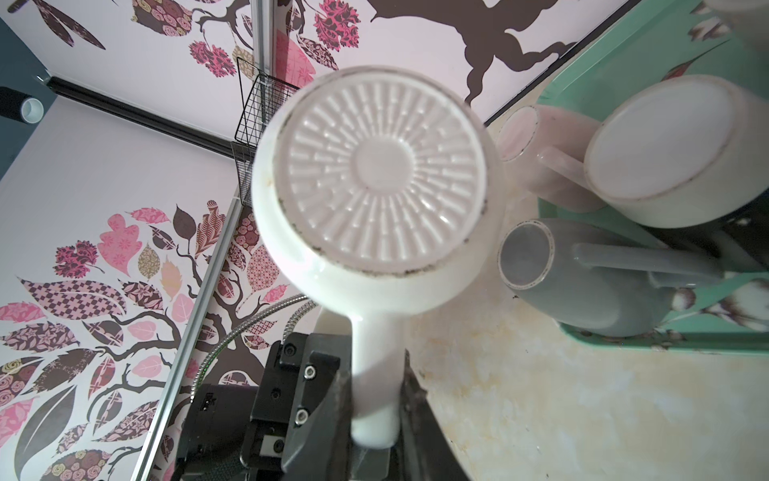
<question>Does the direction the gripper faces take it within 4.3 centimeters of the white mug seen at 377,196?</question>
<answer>no</answer>
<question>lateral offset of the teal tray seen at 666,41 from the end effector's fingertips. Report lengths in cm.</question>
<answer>Close to 27.6 centimeters right.</answer>
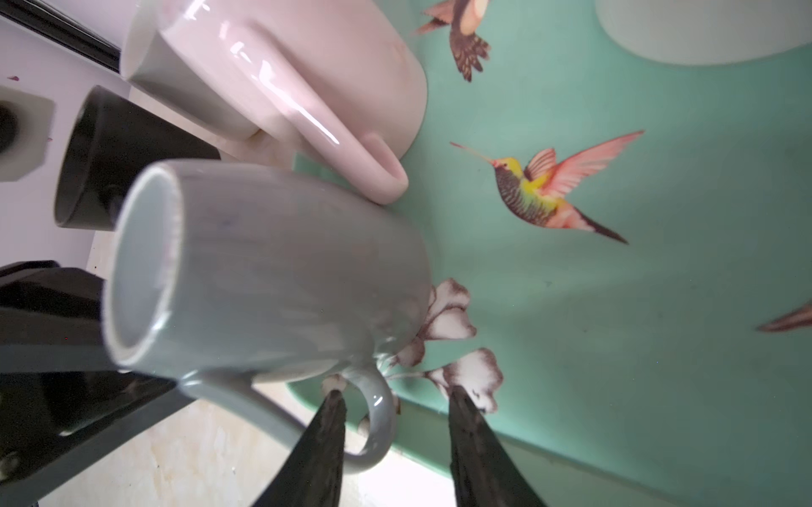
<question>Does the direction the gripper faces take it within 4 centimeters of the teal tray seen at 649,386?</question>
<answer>no</answer>
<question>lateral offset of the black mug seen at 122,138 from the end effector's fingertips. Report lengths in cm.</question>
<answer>Close to 15.8 centimeters left.</answer>
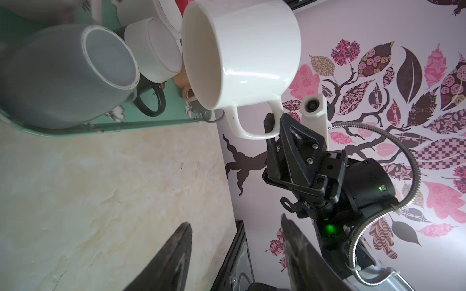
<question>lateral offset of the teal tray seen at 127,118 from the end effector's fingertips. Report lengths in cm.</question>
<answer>Close to 17.3 centimeters left.</answer>
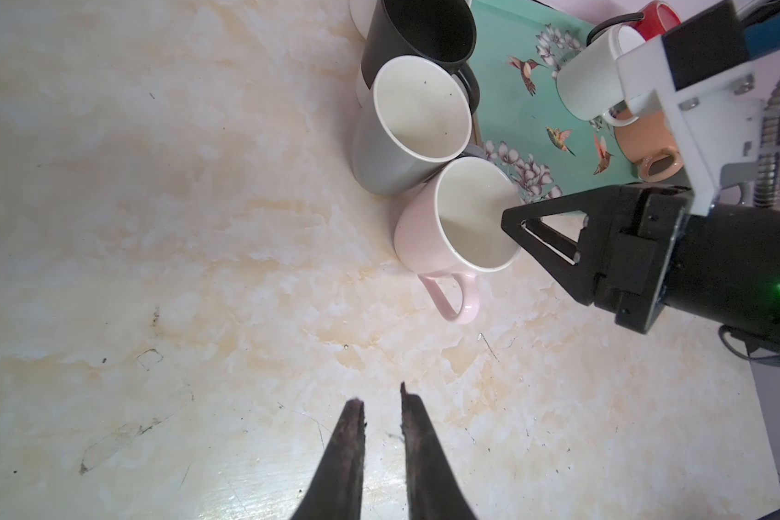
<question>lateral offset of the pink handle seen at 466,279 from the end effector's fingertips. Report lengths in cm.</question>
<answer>Close to 6.6 centimeters right.</answer>
